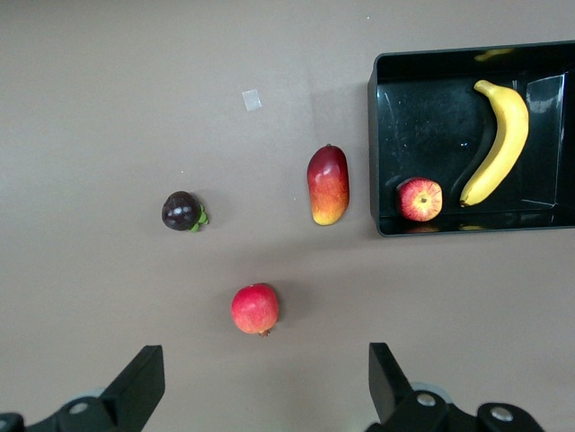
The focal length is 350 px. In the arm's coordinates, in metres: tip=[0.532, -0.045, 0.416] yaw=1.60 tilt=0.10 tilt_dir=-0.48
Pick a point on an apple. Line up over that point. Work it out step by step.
Apple: pixel (420, 200)
Where the gripper would land: (296, 212)
Offset right in the picture: about 0.183 m
Offset up in the picture: about 0.025 m
Picture right, in the arm's axes = (cos(yaw), sin(yaw)) = (cos(1.60), sin(1.60)) = (-0.029, 1.000)
Picture up, in the arm's axes = (-sin(yaw), cos(yaw)) = (-1.000, -0.029)
Move = offset right * picture right + offset up * picture up = 0.183 * (-0.029, 1.000) + 0.025 * (-1.000, -0.029) = (-0.030, 0.182) m
Target = tip + move = (0.532, -0.045) + (-0.030, 0.182) = (0.502, 0.137) m
Distance to move = sqrt((-0.030)^2 + 0.182^2) = 0.184 m
Already lined up (within 0.02 m)? 0.184 >= 0.02, so no
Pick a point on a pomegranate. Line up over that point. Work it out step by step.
Pomegranate: pixel (254, 310)
Where the gripper would land: (296, 212)
Offset right in the picture: about -0.066 m
Offset up in the picture: about -0.143 m
Picture right, in the arm's axes = (cos(yaw), sin(yaw)) = (cos(1.60), sin(1.60)) = (-0.029, 1.000)
Picture up, in the arm's axes = (-sin(yaw), cos(yaw)) = (-1.000, -0.029)
Move = offset right * picture right + offset up * picture up = -0.066 * (-0.029, 1.000) + (-0.143) * (-1.000, -0.029) = (0.145, -0.062) m
Target = tip + move = (0.532, -0.045) + (0.145, -0.062) = (0.677, -0.107) m
Distance to move = sqrt(0.145^2 + (-0.062)^2) = 0.158 m
Already lined up (within 0.02 m)? 0.158 >= 0.02, so no
